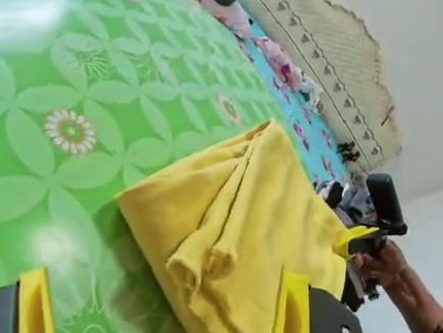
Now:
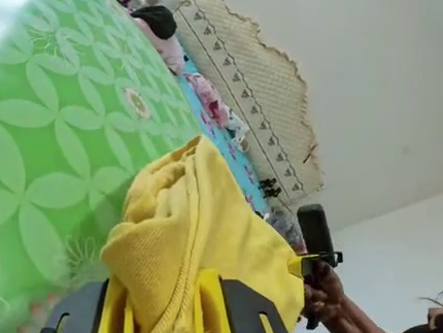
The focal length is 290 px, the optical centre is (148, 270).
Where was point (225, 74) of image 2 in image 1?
[293, 35]
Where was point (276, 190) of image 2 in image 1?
[355, 154]
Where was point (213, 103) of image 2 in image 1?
[285, 67]
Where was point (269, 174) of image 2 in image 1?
[347, 138]
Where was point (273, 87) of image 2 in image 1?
[344, 46]
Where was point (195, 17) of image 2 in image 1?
out of view
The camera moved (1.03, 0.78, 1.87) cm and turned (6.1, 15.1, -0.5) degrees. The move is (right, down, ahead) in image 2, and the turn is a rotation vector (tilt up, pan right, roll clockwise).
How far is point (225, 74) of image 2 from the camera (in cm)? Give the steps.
Same point in image 1: (293, 35)
Lens distortion: too large to triangulate
Depth by eye ~ 223.5 cm
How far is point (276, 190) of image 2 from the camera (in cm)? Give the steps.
Same point in image 1: (355, 154)
Lens distortion: too large to triangulate
Depth by eye ~ 265.4 cm
